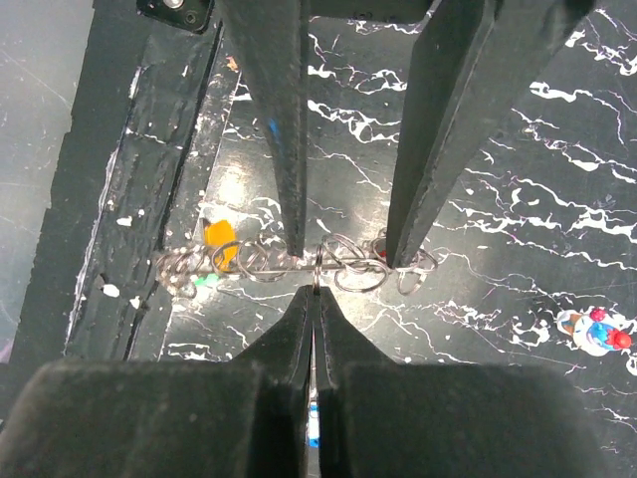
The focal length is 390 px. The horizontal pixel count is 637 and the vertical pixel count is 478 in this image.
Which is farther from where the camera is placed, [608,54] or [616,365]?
[616,365]

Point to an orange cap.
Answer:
[219, 234]

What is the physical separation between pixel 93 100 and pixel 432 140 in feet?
1.341

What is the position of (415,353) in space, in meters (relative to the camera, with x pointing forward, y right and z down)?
(0.419, 0.104, 0.118)

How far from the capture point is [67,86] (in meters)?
0.389

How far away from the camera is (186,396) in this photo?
0.102 ft

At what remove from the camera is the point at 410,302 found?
413mm

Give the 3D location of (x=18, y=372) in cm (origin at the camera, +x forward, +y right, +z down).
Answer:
(42.3, -33.0, 14.2)

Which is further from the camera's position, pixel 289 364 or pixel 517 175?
pixel 517 175

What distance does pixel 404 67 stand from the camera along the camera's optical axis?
38.6cm

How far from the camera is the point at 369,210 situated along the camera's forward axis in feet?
1.319

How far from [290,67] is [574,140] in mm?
417

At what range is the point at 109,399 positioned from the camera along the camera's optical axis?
0.101 feet

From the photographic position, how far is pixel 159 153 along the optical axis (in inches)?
15.77

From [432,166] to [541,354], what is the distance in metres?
0.411

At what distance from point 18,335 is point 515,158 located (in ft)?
1.832

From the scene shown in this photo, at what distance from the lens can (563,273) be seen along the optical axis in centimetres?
40.9
